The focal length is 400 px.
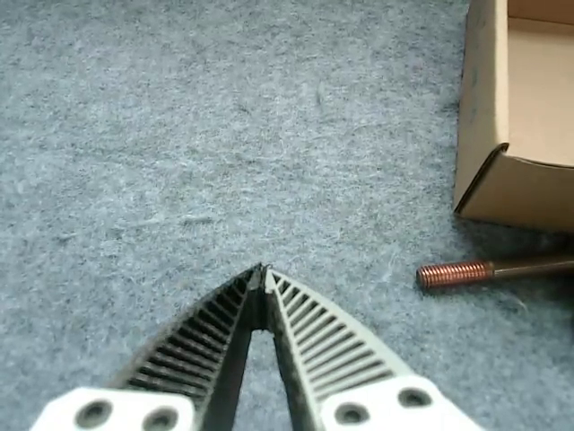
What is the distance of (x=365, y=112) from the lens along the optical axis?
22.4 cm

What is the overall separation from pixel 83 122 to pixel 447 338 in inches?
8.67

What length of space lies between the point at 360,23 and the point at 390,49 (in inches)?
1.15

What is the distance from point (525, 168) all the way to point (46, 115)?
247 millimetres

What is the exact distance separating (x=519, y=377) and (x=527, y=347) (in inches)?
0.50

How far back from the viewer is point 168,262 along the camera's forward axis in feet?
0.622

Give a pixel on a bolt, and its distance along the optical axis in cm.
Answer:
(489, 269), 17.2 cm

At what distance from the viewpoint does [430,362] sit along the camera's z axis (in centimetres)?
16.3

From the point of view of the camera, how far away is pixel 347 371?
8.6cm

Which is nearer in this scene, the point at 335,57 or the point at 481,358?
the point at 481,358

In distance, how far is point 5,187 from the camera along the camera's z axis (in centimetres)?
21.5

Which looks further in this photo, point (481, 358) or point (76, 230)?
point (76, 230)

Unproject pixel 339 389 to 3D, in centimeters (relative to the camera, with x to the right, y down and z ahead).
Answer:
(1.1, 3.5, 8.1)

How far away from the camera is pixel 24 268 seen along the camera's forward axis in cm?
19.3

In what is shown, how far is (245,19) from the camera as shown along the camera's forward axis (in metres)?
0.266

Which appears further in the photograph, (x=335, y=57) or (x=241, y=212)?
(x=335, y=57)

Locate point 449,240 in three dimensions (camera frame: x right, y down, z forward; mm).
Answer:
(75, 11, 187)

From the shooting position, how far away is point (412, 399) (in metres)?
0.075
